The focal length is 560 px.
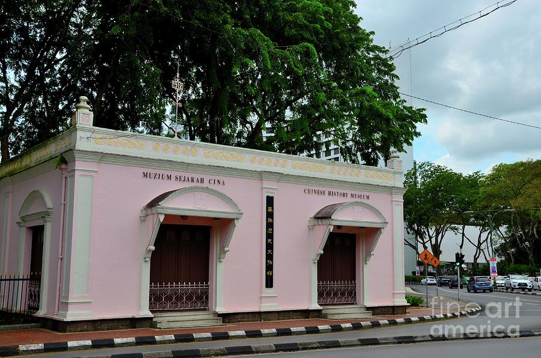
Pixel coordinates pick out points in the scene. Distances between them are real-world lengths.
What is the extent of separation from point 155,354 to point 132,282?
4077 millimetres

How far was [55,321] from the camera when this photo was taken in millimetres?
13398

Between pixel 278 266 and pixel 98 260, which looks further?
pixel 278 266

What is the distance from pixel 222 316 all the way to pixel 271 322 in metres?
1.49

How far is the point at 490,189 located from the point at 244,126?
29.3 metres

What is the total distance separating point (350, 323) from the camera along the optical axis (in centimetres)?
1589

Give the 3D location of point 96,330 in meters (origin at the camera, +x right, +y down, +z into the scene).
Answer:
(-4.20, 3.65, 13.39)

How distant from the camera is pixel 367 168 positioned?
63.6 ft

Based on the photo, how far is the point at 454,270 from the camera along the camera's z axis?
240 ft

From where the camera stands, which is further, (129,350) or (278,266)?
(278,266)

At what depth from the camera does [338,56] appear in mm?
25297

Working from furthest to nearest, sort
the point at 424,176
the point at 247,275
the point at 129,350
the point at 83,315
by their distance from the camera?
the point at 424,176, the point at 247,275, the point at 83,315, the point at 129,350

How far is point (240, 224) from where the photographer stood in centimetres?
1620

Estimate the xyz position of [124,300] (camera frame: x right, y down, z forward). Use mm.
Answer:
(-3713, 3072, 14086)

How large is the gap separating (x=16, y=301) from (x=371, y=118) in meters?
15.6

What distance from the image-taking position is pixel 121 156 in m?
14.3

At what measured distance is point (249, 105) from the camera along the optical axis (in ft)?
79.1

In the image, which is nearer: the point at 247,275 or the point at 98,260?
the point at 98,260

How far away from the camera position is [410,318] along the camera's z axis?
1786 cm

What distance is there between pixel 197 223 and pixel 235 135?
11.8m

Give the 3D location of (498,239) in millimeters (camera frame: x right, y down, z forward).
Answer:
(26367, 7052, 64188)

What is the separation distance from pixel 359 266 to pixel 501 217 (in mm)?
37064

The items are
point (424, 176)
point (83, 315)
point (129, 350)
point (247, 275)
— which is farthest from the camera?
point (424, 176)
